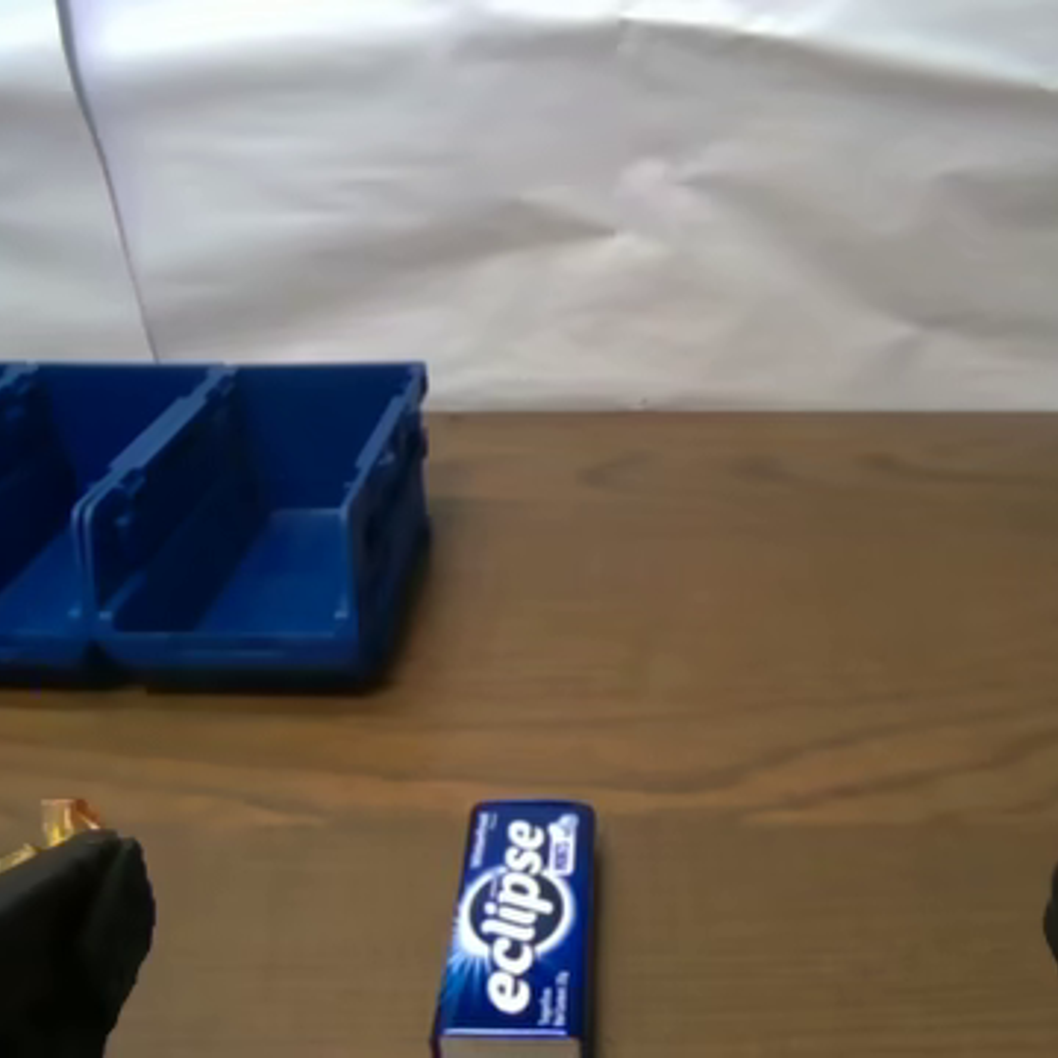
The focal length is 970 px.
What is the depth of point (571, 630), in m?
0.417
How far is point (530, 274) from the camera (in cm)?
57.0
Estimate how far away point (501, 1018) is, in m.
0.237
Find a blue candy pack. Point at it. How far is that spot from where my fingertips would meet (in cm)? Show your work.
Where the fingertips would meet: at (614, 834), depth ≈ 9.9 cm
Blue candy pack: at (515, 985), depth ≈ 24.4 cm
Forward = object depth - fingertip depth = 24.4 - 9.9 = 14.5 cm
Right of the fingertips ≈ -2.5 cm
Down from the fingertips ≈ 8.3 cm
Distance = sqrt(forward^2 + right^2 + down^2) = sqrt(14.5^2 + (-2.5)^2 + 8.3^2) = 16.9 cm
